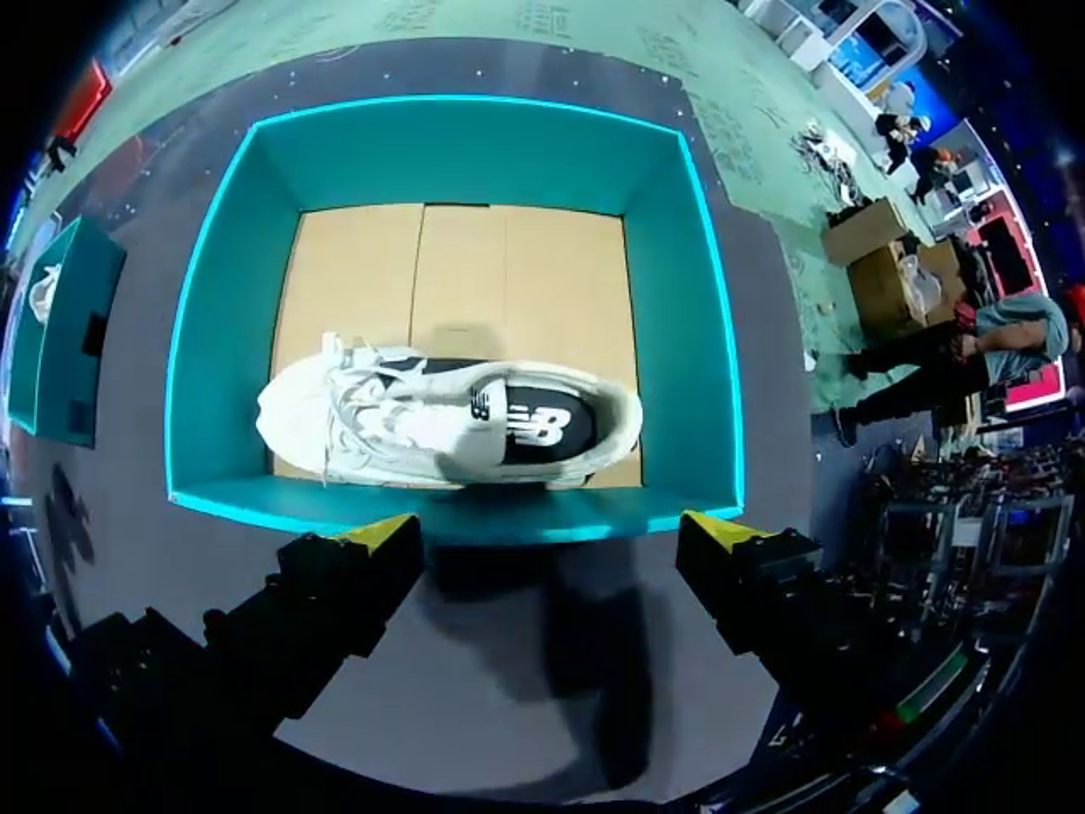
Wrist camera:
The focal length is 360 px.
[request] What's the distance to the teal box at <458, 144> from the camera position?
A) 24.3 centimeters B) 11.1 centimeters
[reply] A
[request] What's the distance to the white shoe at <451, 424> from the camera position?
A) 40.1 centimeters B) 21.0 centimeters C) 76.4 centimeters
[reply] B
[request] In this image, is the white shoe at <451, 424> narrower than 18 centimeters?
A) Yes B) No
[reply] A
